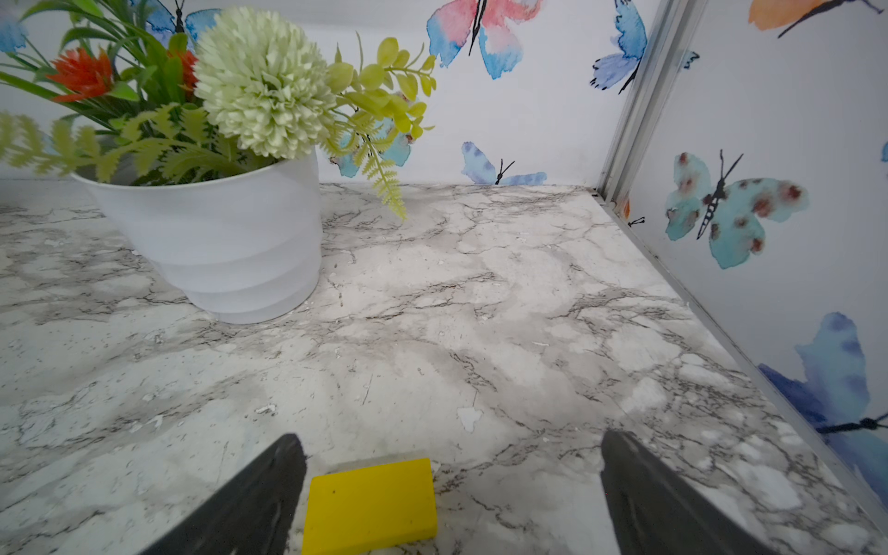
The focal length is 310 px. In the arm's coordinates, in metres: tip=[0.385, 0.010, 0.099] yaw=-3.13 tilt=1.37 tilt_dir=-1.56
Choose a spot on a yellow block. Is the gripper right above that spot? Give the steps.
Yellow block: pixel (371, 507)
Where the gripper would land: (438, 539)
Error right in the image ≈ -0.033 m
Error up in the image ≈ 0.010 m
Image right, in the arm's axes = (cos(yaw), sin(yaw)) = (cos(-3.13), sin(-3.13)) = (-1.000, -0.012)
Image up, in the arm's axes = (-sin(yaw), cos(yaw)) = (0.012, -1.000)
Move = error right * image right + error up * image up = -0.033 * (-1.000, -0.012) + 0.010 * (0.012, -1.000) = (0.033, -0.010) m
Goal = tip + move = (0.385, 0.010) + (0.033, -0.010) = (0.418, 0.000) m
Length of the move = sqrt(0.033^2 + (-0.010)^2) = 0.034 m
Lined up (within 0.02 m)? 0.034 >= 0.02, so no
